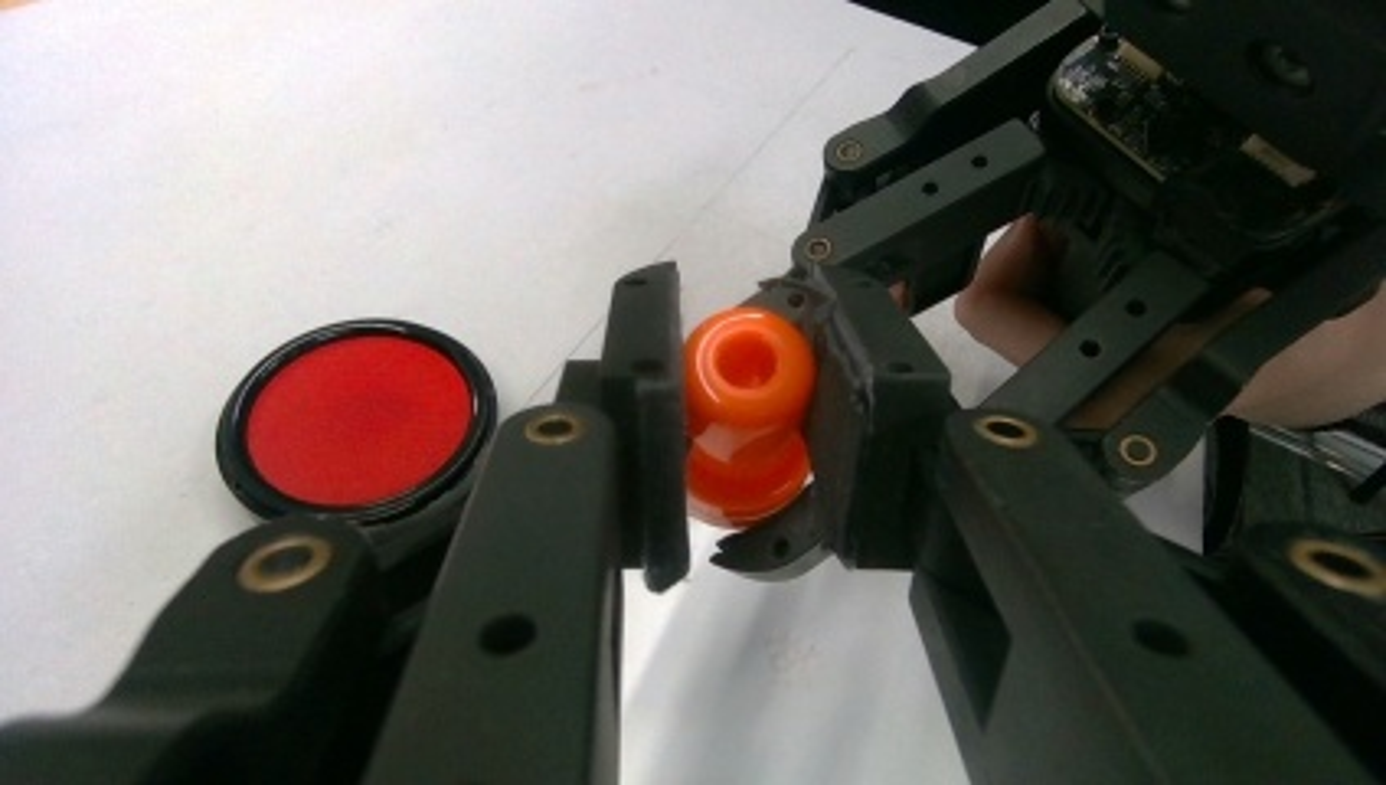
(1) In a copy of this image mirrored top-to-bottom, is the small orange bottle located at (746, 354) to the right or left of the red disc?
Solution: Right.
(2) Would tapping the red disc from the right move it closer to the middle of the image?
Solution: No.
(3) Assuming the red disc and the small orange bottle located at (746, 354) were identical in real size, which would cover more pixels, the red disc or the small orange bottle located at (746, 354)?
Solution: The small orange bottle.
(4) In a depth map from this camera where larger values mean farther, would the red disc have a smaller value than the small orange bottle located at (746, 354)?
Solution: No.
